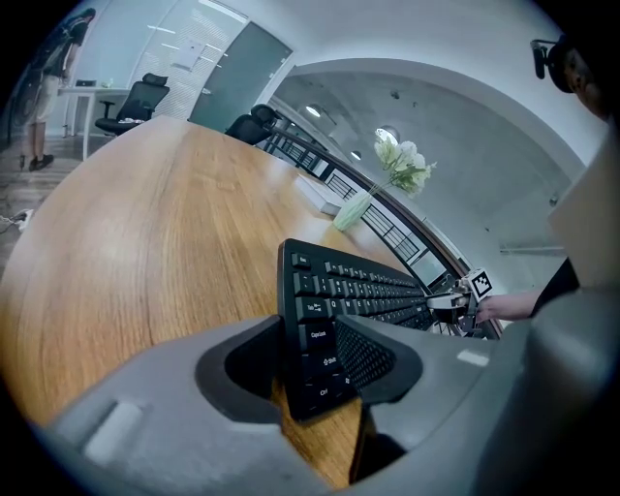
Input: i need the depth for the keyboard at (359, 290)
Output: ~136 millimetres
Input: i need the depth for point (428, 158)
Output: ~2879 millimetres
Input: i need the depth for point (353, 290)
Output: ~131 millimetres
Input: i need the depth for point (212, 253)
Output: ~125 millimetres
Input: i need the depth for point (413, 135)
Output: ~2626 millimetres
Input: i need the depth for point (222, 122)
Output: ~1740 millimetres
